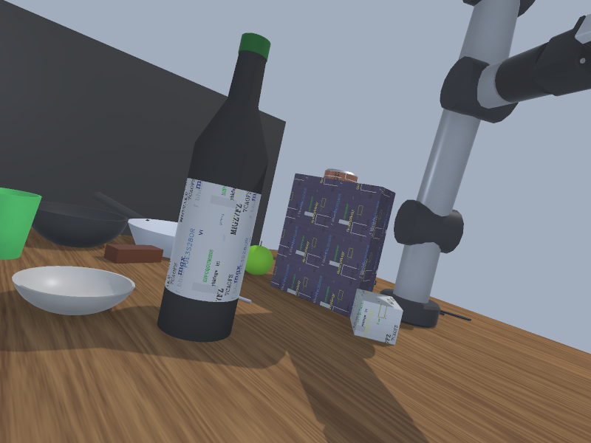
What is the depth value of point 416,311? 0.565 meters
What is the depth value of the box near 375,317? 0.455 meters
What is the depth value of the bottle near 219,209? 0.330 meters
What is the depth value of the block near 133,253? 0.565 meters
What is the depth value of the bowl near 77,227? 0.549 meters
